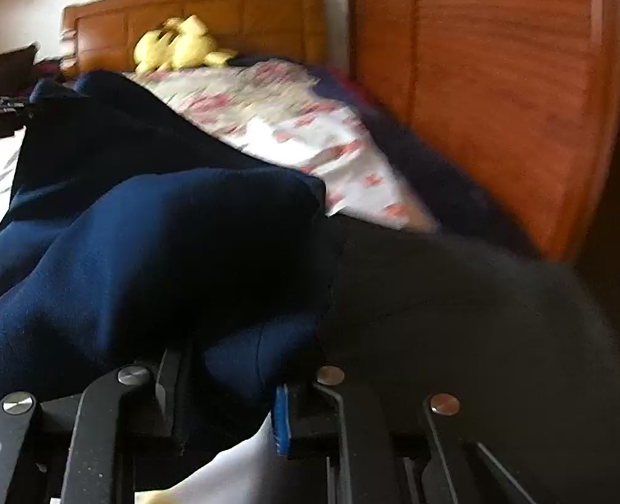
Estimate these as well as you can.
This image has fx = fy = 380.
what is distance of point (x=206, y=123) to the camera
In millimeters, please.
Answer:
996 millimeters
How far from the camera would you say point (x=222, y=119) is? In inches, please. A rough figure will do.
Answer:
40 inches
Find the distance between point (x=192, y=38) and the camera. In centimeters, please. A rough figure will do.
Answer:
141 centimeters
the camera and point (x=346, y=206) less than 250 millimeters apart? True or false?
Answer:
False
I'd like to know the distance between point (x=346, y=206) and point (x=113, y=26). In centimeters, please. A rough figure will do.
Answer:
173 centimeters
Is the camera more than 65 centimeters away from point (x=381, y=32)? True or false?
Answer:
True
